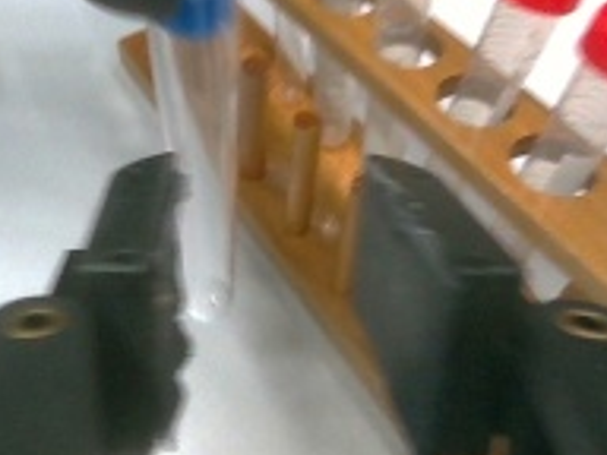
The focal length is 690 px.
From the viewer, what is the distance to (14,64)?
32.6cm

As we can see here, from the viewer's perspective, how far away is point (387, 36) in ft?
0.70

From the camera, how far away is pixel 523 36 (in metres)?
0.18

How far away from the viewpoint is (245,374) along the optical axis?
0.24 meters

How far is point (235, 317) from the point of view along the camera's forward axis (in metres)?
0.26

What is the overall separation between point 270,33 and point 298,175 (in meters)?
0.14

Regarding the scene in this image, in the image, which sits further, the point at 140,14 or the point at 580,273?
the point at 580,273

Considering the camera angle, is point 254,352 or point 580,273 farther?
point 254,352

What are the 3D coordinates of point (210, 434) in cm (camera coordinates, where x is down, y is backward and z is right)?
(6.8, -23.1, -3.2)

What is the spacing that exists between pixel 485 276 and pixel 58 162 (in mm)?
253

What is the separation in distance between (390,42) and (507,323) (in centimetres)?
15.4

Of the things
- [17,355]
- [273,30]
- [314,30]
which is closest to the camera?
[17,355]

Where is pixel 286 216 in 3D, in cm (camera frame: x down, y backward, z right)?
(-0.4, -25.8, -0.7)

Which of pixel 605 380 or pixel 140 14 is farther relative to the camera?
pixel 140 14

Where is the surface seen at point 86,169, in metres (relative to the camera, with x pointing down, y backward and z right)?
(-0.025, -0.291, -0.095)

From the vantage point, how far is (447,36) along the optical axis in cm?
22.7

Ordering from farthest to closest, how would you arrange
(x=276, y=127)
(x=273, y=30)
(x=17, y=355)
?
(x=273, y=30) > (x=276, y=127) > (x=17, y=355)

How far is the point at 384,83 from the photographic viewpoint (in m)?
0.21

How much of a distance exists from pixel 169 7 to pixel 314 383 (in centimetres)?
17.6

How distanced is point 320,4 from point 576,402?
0.641 feet

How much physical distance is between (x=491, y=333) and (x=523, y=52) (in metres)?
0.13

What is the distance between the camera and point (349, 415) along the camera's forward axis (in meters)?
0.24

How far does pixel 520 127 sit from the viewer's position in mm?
205
